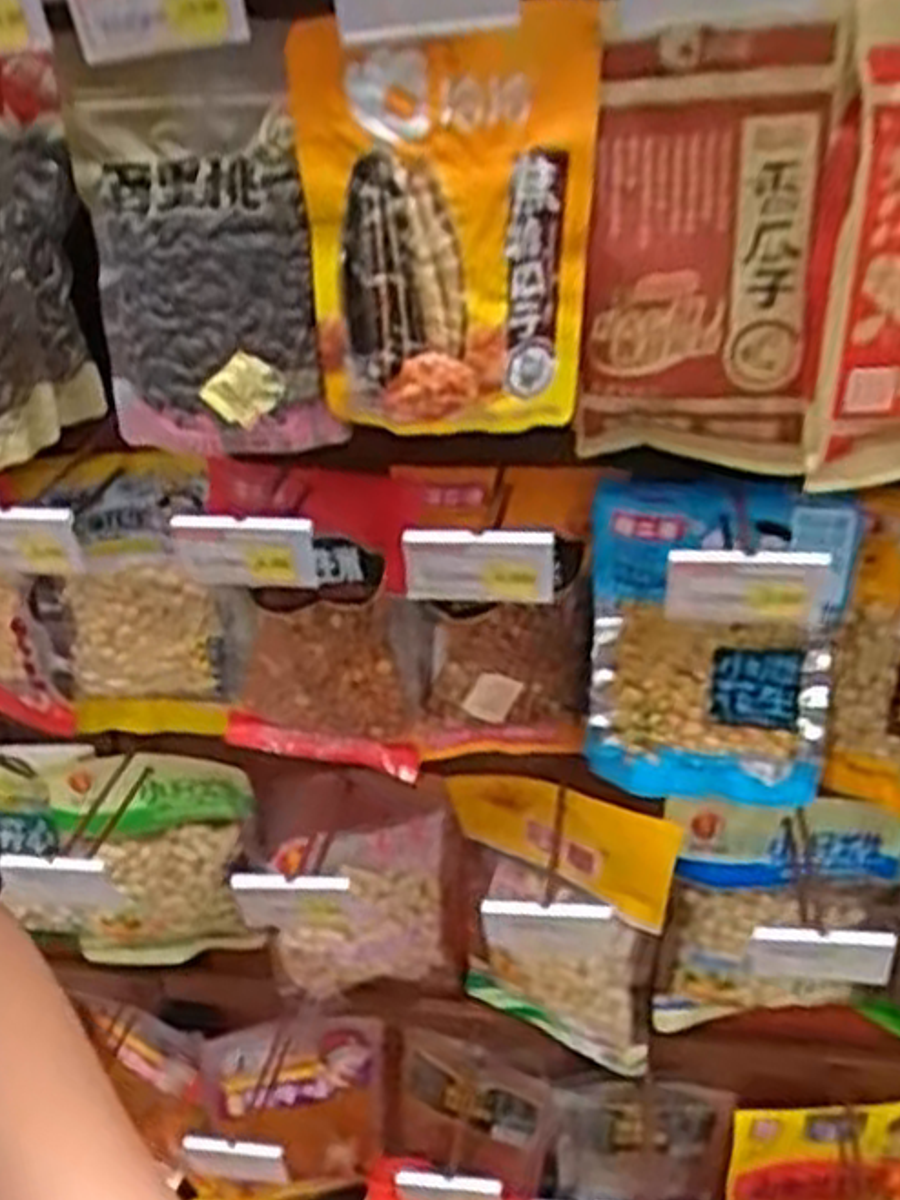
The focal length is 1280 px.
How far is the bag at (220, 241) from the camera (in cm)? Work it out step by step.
Edges: (173, 54), (233, 454)
Real size: about 22.2 cm
Size in pixels = sqrt((233 - 173)^2 + (454 - 54)^2) = 404 px
Distance = focal length * real size / size in pixels = 1280 * 22.2 / 404 = 70.3 cm
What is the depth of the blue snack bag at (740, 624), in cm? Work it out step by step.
Edges: (723, 478), (723, 802)
Real size: about 22.4 cm
Size in pixels = 802 - 478 = 324 px
Distance = focal length * real size / size in pixels = 1280 * 22.4 / 324 = 88.5 cm
